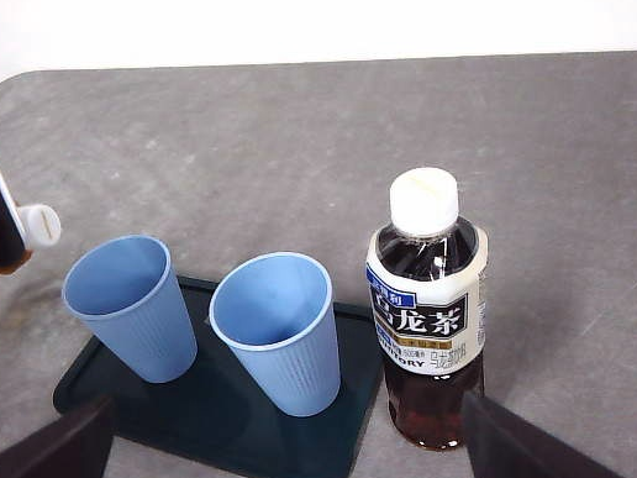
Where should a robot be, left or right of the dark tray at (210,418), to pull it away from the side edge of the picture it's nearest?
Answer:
right
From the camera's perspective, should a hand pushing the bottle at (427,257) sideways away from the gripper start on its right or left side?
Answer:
left
